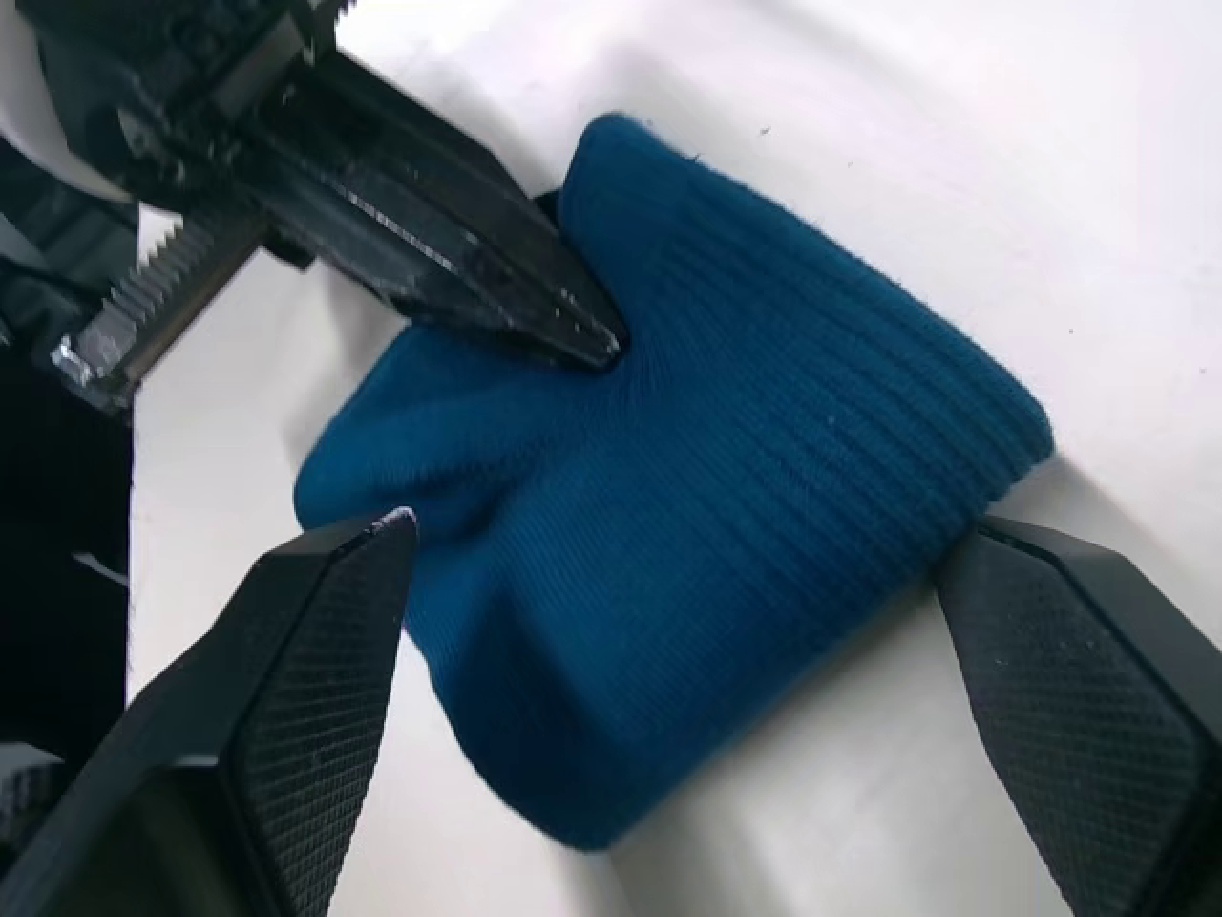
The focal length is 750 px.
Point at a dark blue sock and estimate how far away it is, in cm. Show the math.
Pixel: (655, 535)
Opposite edges: (431, 677), (853, 256)
Size in pixels = √((853 − 431)² + (677 − 256)²) = 596 px
Physical size ≈ 9.0 cm
Distance = focal length × physical size ÷ size in pixels = 750 × 9.0 ÷ 596 = 11.3 cm
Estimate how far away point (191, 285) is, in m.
0.132
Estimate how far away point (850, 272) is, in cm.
10.0
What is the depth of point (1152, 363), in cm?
10.6
